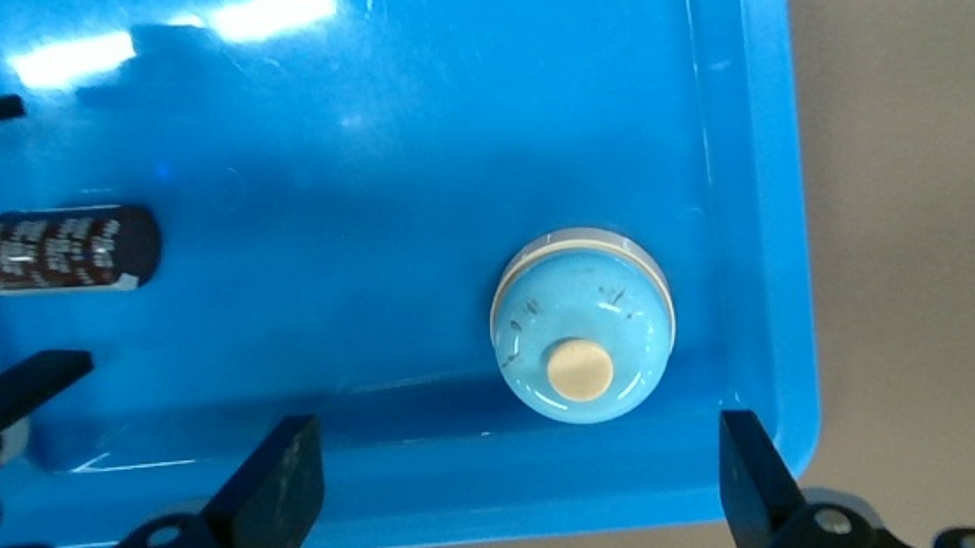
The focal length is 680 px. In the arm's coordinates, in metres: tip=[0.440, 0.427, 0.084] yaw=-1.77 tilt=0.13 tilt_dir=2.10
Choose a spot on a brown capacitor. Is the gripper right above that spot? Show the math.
Brown capacitor: pixel (79, 247)
Spot straight below the gripper: (541, 341)
Error right in the image ≈ -0.150 m
Error up in the image ≈ 0.028 m
Image right, in the arm's axes = (cos(yaw), sin(yaw)) = (cos(-1.77), sin(-1.77)) = (-0.198, -0.980)
Image up, in the arm's axes = (-sin(yaw), cos(yaw)) = (0.980, -0.198)
Move = error right × image right + error up × image up = -0.150 × (-0.198, -0.980) + 0.028 × (0.980, -0.198) = (0.057, 0.141) m
New position = tip + move = (0.440, 0.427) + (0.057, 0.141) = (0.497, 0.568) m
Distance to move = √(0.057² + 0.141²) = 0.152 m
Lined up (within 0.02 m)? 0.152 ≥ 0.02, so no
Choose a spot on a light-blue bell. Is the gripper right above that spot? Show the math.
Light-blue bell: pixel (582, 324)
Spot straight below the gripper: (541, 341)
Error right in the image ≈ 0.012 m
Error up in the image ≈ 0.006 m
Image right, in the arm's axes = (cos(yaw), sin(yaw)) = (cos(-1.77), sin(-1.77)) = (-0.198, -0.980)
Image up, in the arm's axes = (-sin(yaw), cos(yaw)) = (0.980, -0.198)
Move = error right × image right + error up × image up = 0.012 × (-0.198, -0.980) + 0.006 × (0.980, -0.198) = (0.004, -0.013) m
New position = tip + move = (0.440, 0.427) + (0.004, -0.013) = (0.444, 0.414) m
Distance to move = √(0.004² + (-0.013)²) = 0.014 m
Lined up (within 0.02 m)? 0.014 < 0.02, so yes
